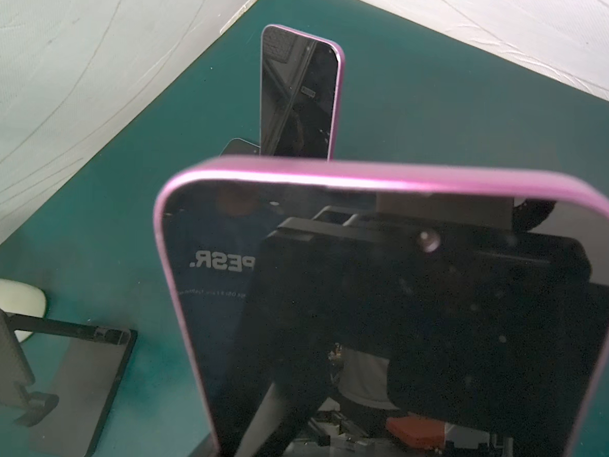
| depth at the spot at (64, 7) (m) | 0.498 |
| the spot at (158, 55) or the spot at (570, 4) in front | spot at (570, 4) |
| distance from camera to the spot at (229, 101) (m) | 0.528 |
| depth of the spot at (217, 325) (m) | 0.066 |
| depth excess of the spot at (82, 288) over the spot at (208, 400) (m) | 0.395 |
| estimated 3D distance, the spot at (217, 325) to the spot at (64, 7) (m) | 0.574 |
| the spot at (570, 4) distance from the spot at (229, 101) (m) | 0.431 |
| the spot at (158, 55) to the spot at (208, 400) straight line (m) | 0.617 |
